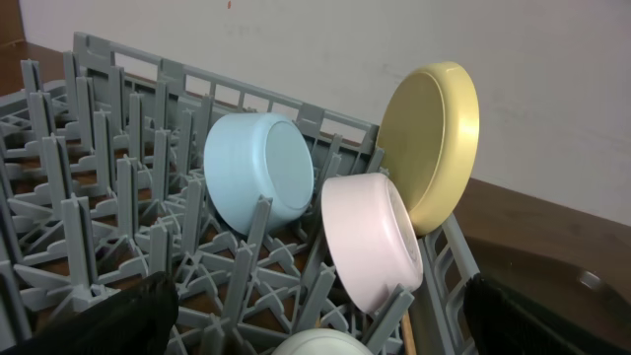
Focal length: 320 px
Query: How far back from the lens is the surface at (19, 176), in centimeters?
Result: Close to 30.1 cm.
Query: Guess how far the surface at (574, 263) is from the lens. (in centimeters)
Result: I'd estimate 47.9 cm.
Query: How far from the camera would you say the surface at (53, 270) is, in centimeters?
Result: 24.0 cm, roughly.
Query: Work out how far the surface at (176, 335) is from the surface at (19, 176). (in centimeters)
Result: The distance is about 23.4 cm.
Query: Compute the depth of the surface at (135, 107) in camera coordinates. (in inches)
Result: The depth is 13.1 in.
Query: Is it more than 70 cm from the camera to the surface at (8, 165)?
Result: nope
